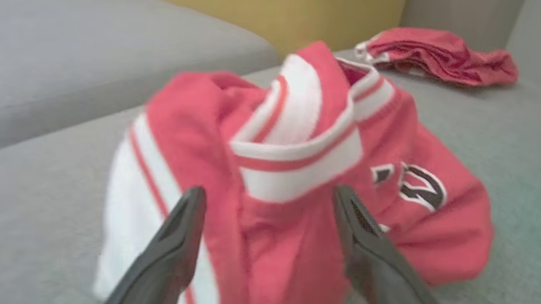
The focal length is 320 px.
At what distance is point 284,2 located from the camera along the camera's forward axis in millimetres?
683

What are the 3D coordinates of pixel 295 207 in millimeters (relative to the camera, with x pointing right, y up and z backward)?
(8, -17, -96)

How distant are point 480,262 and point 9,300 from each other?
0.670 ft

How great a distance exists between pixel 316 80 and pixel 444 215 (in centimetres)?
8.5

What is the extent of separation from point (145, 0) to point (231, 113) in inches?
37.65

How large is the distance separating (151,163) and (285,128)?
0.170ft

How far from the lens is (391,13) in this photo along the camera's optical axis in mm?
747

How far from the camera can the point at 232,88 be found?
5.14 inches

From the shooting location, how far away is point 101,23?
2.059ft

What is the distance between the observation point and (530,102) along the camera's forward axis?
0.36 m

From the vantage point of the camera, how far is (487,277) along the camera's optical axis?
15.6cm

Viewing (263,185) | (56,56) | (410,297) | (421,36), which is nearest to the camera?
(410,297)

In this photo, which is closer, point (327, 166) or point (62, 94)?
point (327, 166)

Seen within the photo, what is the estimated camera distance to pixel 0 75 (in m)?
0.44

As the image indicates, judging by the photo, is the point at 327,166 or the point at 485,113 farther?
the point at 485,113

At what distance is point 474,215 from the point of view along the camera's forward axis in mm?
143

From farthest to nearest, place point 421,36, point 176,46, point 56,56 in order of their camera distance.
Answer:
point 176,46, point 56,56, point 421,36

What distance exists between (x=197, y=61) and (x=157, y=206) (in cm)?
47.9

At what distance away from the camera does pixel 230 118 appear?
11.5cm

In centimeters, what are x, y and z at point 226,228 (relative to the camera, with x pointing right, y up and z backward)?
(-1.3, -2.4, -9.7)

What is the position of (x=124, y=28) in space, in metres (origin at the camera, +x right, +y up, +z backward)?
(-0.275, 0.233, -0.606)

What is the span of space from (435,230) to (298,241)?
7.8 centimetres
